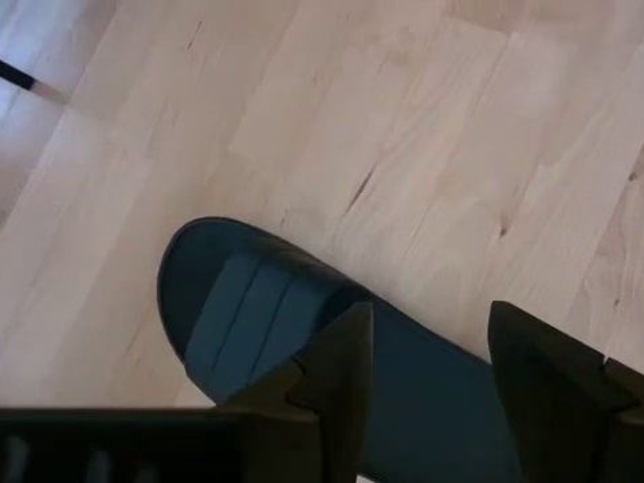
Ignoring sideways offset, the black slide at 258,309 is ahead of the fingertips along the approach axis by 3 inches.
